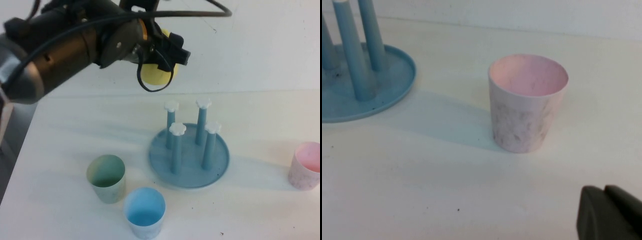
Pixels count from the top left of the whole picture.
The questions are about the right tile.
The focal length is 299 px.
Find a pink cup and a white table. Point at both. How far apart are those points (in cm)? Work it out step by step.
Pink cup: pixel (527, 102), depth ≈ 28.0 cm
White table: pixel (447, 190), depth ≈ 30.1 cm
Gap across the image ≈ 11.6 cm
Depth gap = 30.1 − 28.0 = 2.1 cm
Straight-line distance = √(gap across the image² + depth gap²) = √(11.6² + 2.1²) = 11.8 cm
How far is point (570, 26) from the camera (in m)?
0.55
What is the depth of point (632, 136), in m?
0.36
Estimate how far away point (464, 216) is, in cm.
28.0
